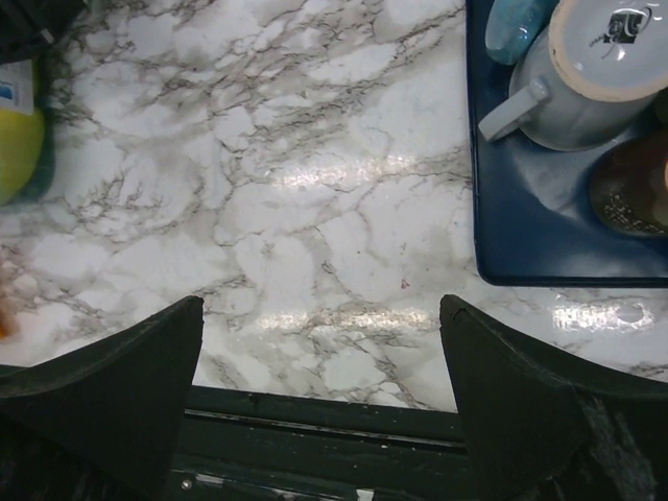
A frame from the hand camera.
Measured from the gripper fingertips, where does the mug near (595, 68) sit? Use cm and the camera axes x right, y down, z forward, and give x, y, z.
[13.3, -11.0, 4.9]
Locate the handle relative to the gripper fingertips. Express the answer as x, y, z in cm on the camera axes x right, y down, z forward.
[11.0, -10.2, 10.5]
